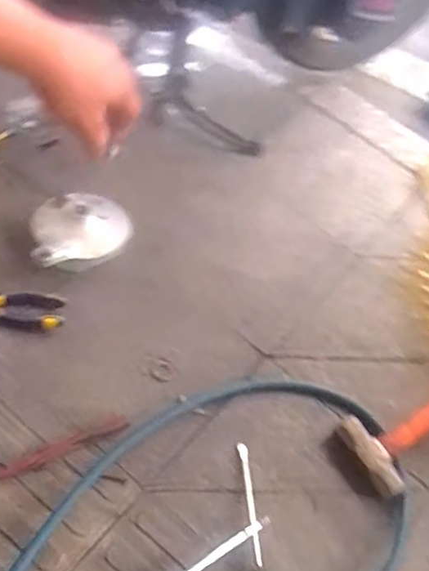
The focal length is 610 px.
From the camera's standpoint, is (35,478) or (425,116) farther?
(425,116)

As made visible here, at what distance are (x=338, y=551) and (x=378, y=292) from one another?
0.47 meters

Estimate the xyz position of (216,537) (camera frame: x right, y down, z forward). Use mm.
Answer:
(4, 313, 718)

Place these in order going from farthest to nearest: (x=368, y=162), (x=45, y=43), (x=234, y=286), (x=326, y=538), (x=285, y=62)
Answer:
(x=285, y=62), (x=368, y=162), (x=234, y=286), (x=326, y=538), (x=45, y=43)

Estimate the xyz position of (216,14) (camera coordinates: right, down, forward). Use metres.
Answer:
(-0.005, -0.455, 1.171)

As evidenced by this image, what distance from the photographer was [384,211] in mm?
1227

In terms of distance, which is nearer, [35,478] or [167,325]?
[35,478]

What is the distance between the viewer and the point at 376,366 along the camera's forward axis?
98.1cm

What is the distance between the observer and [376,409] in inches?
35.76

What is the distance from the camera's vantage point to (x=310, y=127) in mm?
1285

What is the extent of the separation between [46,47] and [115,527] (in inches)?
20.88

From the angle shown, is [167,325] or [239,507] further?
[167,325]

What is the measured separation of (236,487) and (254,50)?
0.97 m

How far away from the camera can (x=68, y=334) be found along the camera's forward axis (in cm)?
83.9

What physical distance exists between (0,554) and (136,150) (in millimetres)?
725

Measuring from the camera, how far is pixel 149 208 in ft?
3.42

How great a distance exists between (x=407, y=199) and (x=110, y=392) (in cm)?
72.4

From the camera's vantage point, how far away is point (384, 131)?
140.0cm

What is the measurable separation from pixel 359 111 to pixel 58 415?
0.96m

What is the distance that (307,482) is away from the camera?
831 mm

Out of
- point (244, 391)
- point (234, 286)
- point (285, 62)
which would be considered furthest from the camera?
point (285, 62)

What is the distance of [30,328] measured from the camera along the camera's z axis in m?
0.82

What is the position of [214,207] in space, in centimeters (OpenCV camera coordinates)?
(-0.5, -12.6, 109.4)
